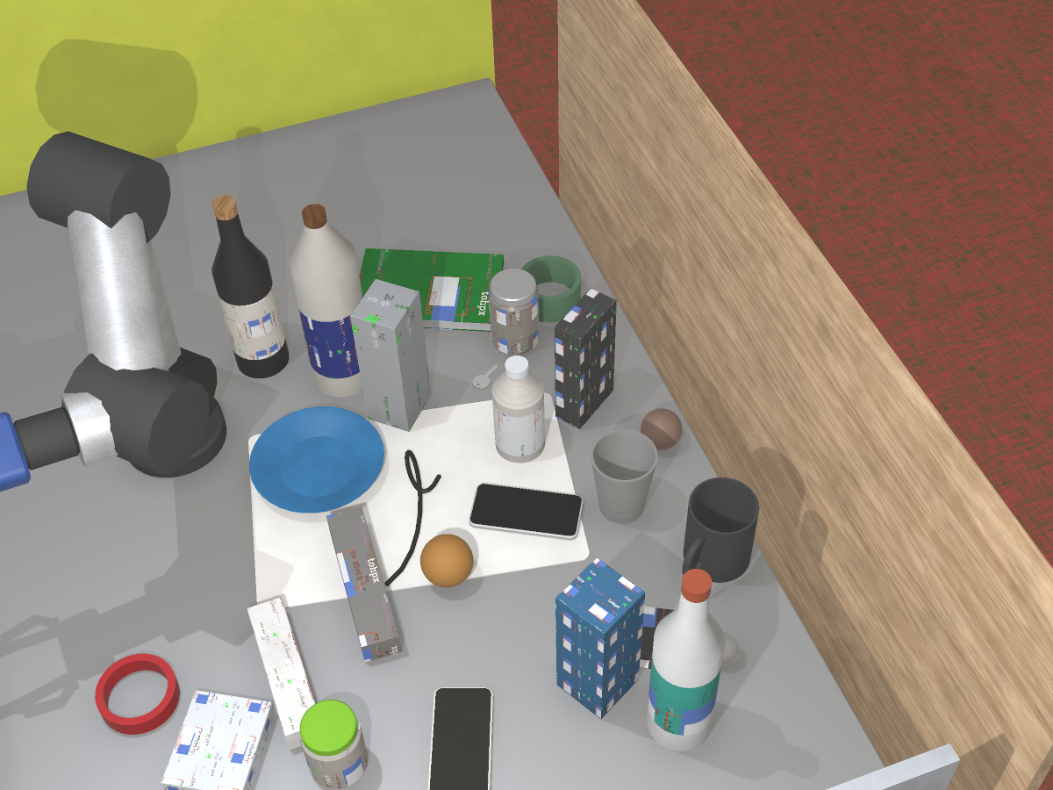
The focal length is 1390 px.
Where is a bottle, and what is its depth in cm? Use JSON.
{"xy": [519, 412], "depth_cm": 179.5}
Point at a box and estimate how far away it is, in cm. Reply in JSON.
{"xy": [584, 357], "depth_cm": 181.0}
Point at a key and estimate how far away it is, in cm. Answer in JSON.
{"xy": [483, 378], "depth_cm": 197.5}
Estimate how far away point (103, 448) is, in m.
1.48
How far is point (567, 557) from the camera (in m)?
1.77
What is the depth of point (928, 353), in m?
2.92
